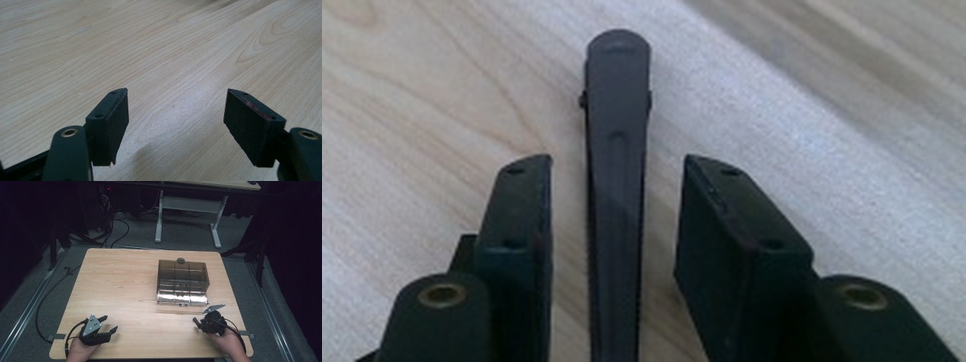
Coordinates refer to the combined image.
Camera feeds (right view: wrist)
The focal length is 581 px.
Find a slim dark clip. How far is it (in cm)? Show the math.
Position in the image: (613, 251)
Edge pixels: (589, 240), (642, 240)
Apparent size = 642 − 589 = 53 px
Physical size ≈ 1.0 cm
Distance from the camera = focal length × physical size ÷ apparent size = 581 × 1.0 ÷ 53 = 11.0 cm
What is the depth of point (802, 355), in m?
0.070
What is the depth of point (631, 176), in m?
0.099
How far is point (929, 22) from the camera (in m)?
0.120
